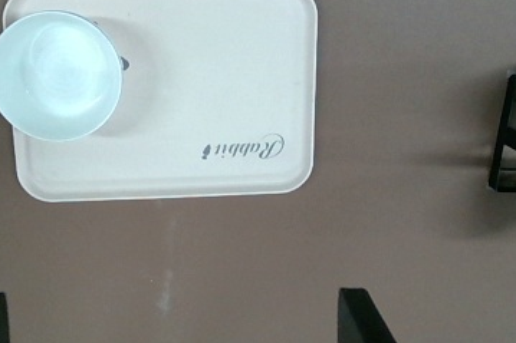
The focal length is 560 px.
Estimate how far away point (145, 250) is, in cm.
60.8
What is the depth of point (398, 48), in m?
0.579
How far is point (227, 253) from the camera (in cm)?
61.6
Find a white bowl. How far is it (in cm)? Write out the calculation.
Pixel: (55, 76)
Endpoints: (54, 12), (54, 139)
Apparent span = 139 − 12 = 127 px
True span ≈ 11.9 cm
Distance from the camera = focal length × true span / apparent span = 560 × 11.9 / 127 = 52.5 cm
